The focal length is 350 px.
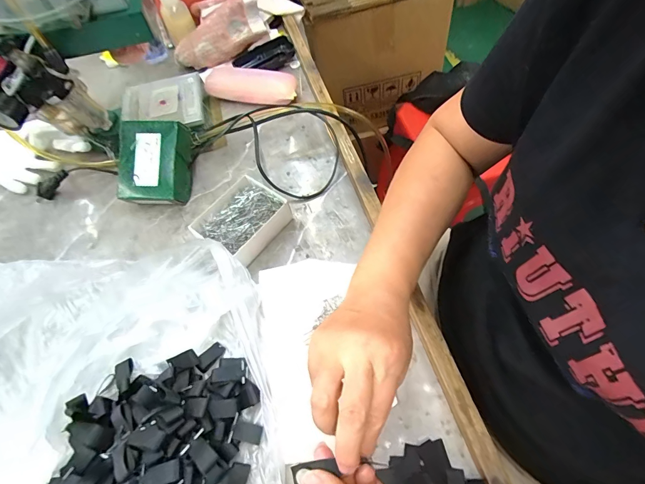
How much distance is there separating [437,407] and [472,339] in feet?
0.250

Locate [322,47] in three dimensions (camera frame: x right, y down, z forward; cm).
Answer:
(0.1, -41.2, 74.3)

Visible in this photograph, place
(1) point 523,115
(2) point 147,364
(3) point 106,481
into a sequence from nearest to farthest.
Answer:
(1) point 523,115
(3) point 106,481
(2) point 147,364

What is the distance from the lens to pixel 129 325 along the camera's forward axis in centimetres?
39.8

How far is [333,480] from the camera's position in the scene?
23.6 centimetres

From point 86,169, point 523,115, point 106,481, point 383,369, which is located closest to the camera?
point 383,369

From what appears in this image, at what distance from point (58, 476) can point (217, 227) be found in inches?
10.34

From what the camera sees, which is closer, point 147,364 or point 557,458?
point 557,458

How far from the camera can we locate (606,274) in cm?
20.9

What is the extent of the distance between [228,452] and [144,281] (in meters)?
0.210

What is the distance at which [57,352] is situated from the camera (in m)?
0.376

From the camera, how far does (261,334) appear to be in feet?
1.286

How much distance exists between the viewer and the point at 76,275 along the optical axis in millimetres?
440

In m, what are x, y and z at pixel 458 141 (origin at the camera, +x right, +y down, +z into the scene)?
(0.136, -0.100, 0.346)

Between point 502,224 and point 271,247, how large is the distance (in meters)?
0.274

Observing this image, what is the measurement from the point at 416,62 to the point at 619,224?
743mm

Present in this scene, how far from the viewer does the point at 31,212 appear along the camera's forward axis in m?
0.528

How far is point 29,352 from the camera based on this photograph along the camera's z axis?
376 mm

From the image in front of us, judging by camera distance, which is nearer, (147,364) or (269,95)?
(147,364)

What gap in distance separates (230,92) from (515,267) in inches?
19.88

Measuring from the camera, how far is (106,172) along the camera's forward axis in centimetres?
54.4

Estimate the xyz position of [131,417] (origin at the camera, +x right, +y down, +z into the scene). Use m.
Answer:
(-0.171, 0.157, 0.328)

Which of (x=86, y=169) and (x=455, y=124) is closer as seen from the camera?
(x=455, y=124)
